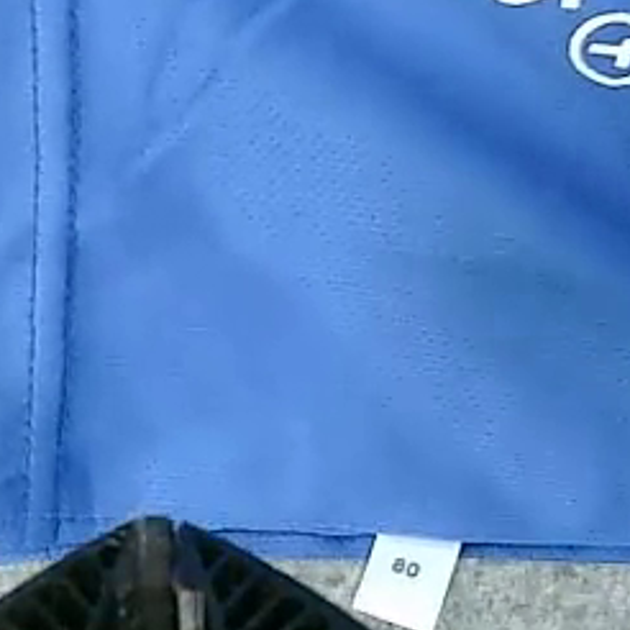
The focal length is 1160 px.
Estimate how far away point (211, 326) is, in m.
0.194
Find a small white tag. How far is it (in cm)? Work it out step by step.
Pixel: (411, 569)
Endpoints: (368, 564), (446, 590)
Span in the image = √((446 - 368)² + (590 - 564)²) = 82 px
Physical span ≈ 1.5 cm
Distance from the camera = focal length · physical span / span in the image = 1160 · 1.5 / 82 = 21.2 cm
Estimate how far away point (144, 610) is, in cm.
12.1
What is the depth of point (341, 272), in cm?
19.1
